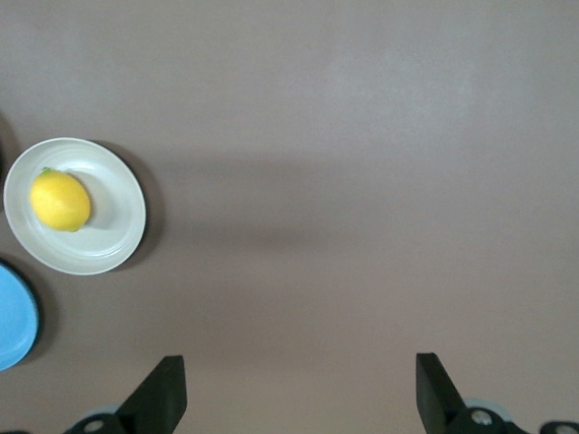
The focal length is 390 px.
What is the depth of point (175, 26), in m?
0.519
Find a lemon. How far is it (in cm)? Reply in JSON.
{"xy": [61, 199], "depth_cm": 51.5}
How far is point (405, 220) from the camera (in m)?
0.576
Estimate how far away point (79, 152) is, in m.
0.547
